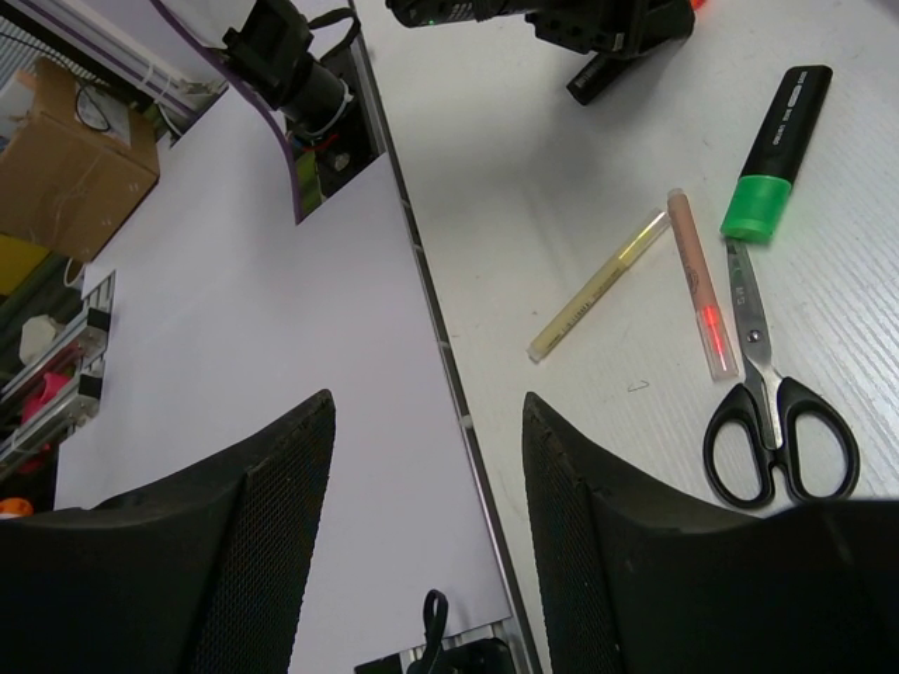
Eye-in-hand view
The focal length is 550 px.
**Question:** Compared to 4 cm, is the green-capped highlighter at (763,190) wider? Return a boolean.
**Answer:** False

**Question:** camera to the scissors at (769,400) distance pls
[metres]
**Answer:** ~0.269 m

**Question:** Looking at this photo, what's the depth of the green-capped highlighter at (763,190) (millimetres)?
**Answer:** ~292 mm

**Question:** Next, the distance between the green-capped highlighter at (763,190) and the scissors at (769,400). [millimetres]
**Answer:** ~113 mm

